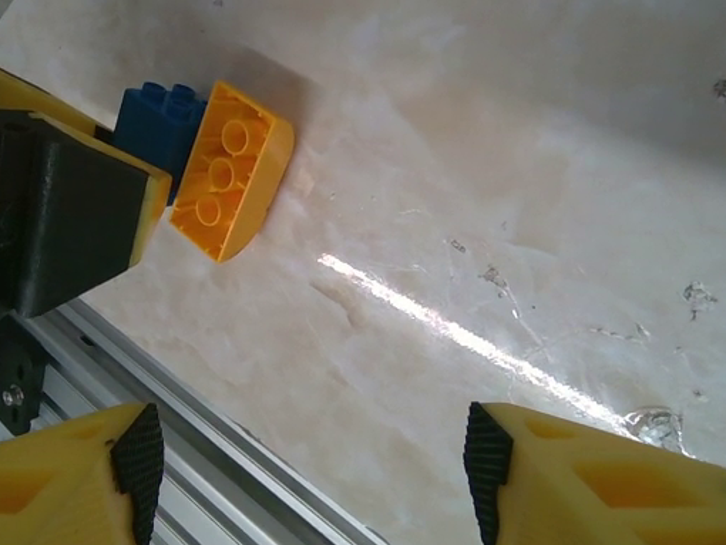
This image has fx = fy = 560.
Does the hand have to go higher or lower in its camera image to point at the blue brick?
up
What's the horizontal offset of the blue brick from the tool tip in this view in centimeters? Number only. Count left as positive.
+5.9
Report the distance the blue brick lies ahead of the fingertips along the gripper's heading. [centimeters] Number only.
14.1
